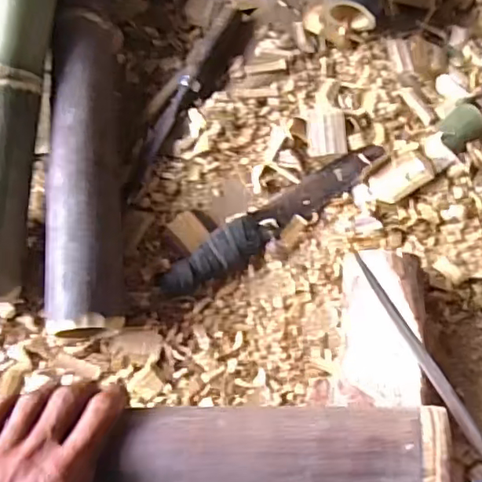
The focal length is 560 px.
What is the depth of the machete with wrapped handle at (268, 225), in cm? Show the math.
Endpoints: (162, 294), (382, 147)
Actual size ~ 25.6 cm
Apparent size = sqrt((382 - 162)**2 + (294 - 147)**2) = 265 px
Distance = focal length * actual size / apparent size = 560 * 25.6 / 265 = 54.1 cm
